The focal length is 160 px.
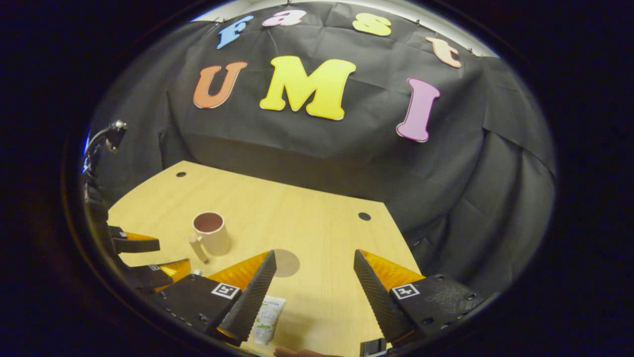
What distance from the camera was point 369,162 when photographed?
61.5 centimetres

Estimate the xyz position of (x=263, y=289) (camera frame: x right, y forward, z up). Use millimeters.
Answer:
(-42, 92, -93)

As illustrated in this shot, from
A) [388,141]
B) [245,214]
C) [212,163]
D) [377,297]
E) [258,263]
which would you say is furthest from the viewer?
[212,163]

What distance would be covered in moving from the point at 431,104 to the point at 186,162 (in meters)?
1.246

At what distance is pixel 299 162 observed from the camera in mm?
651

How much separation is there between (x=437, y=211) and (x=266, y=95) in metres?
1.035

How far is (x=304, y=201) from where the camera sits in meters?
0.588

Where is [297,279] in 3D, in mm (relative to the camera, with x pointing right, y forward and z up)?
(-44, 282, -235)

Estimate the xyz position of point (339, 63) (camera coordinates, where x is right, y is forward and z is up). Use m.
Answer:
(0.086, 0.469, 0.556)

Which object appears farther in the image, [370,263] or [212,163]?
[212,163]

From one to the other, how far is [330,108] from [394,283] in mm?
626

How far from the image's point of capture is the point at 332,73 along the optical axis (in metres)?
0.492

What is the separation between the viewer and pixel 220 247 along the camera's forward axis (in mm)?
270

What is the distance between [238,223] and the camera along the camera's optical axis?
0.399 m

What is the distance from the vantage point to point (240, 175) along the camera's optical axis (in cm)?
67.0

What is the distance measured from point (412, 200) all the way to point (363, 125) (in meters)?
0.446

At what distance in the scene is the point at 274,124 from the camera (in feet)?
1.986

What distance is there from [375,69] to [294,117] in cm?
42.2

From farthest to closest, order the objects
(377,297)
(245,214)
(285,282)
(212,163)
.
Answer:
(212,163) → (245,214) → (285,282) → (377,297)

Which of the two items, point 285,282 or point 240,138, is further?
point 240,138

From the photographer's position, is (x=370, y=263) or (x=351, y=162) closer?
(x=370, y=263)

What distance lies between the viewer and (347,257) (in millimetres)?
369

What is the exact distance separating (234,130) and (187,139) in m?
0.357
